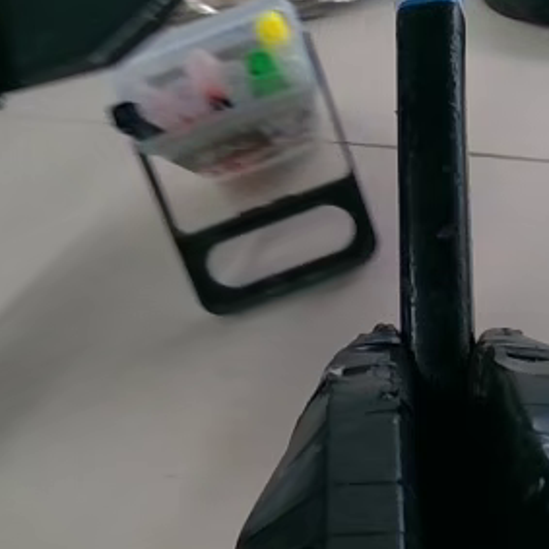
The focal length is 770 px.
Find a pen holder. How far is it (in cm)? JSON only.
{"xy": [229, 113], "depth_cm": 27.7}
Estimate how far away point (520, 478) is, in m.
0.066
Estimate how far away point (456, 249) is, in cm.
9.0
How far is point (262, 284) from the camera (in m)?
0.294
